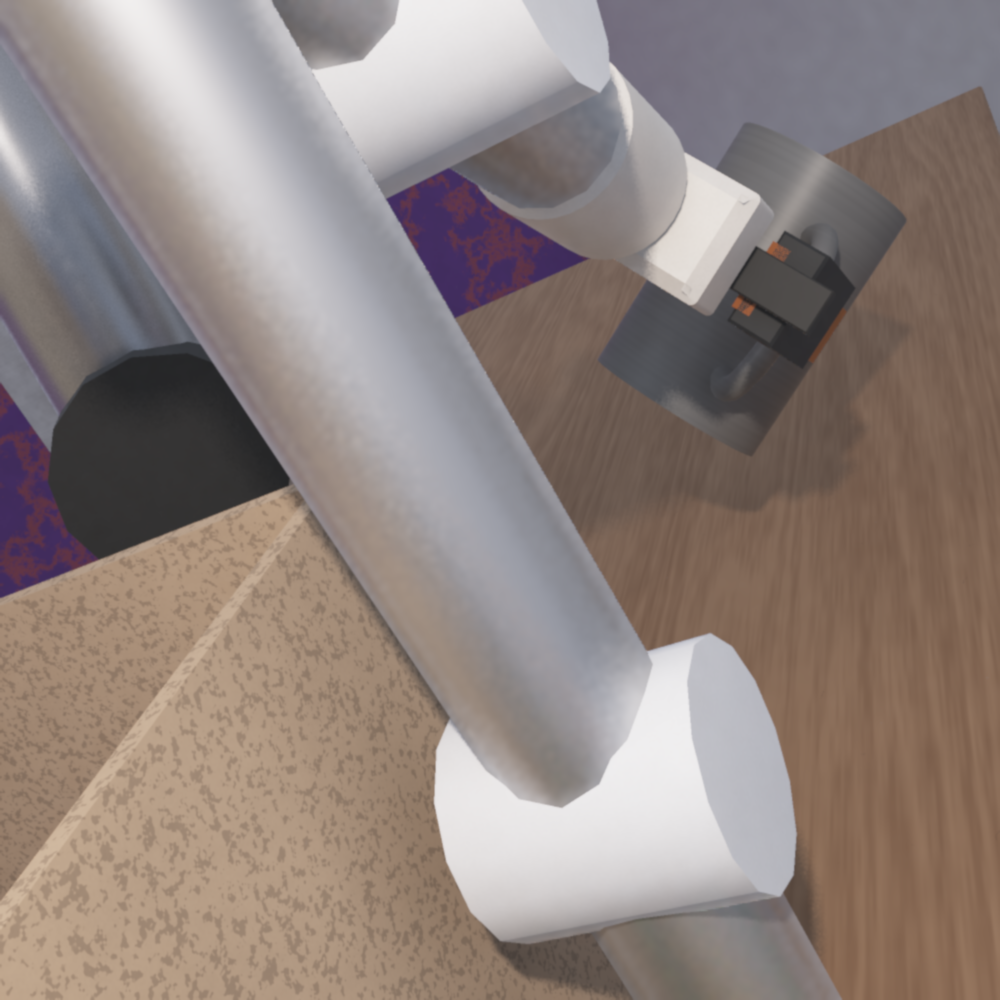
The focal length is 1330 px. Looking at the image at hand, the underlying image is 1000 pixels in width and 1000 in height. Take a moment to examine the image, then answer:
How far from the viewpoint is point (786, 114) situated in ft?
12.421

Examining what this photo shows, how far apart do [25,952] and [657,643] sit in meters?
0.449

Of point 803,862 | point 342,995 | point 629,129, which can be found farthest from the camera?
point 803,862

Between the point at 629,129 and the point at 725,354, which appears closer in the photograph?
the point at 629,129

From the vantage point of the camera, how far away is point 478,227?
4.150m

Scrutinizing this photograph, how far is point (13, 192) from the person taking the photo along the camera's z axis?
0.561 meters

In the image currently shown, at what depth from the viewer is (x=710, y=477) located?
75.8 centimetres

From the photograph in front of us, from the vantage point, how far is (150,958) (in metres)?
0.227

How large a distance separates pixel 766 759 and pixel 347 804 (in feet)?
0.300

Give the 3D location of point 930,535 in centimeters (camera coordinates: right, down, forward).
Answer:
(19.3, 1.6, 59.3)

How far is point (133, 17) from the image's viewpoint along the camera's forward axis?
0.201 metres

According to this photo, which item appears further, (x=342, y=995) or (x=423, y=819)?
(x=423, y=819)

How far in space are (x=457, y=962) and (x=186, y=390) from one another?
1.124 feet

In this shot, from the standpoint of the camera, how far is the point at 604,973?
14.25 inches

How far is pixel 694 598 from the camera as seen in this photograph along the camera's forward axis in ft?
2.129

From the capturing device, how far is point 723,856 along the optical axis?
0.830 feet

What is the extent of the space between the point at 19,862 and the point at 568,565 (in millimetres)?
271

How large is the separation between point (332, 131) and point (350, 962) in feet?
0.539

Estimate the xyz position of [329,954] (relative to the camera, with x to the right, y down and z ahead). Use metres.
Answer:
(-0.034, 0.092, 0.267)

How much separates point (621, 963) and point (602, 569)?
1.449 feet

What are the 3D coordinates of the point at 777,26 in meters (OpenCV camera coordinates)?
(0.758, -1.293, 3.621)

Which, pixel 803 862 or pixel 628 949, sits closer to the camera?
pixel 628 949

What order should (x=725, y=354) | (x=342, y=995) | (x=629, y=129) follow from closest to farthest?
1. (x=342, y=995)
2. (x=629, y=129)
3. (x=725, y=354)
